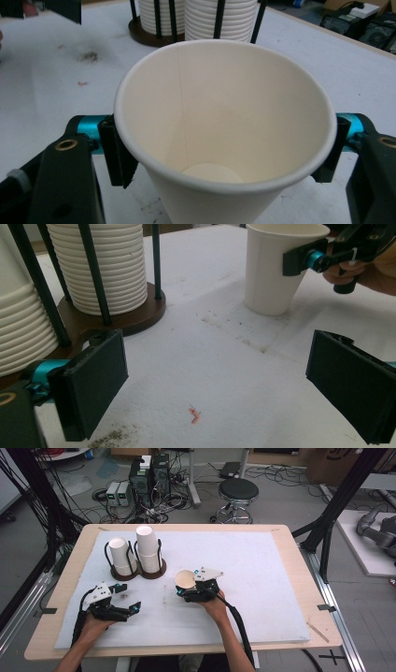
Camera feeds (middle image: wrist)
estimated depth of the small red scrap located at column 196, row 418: 13.2 cm
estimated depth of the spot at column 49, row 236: 16.7 cm
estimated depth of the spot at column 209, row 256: 39.0 cm
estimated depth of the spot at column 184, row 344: 18.6 cm
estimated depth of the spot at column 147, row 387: 14.7 cm
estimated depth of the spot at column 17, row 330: 12.8 cm
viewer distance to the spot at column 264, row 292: 22.2 cm
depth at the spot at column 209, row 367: 16.8 cm
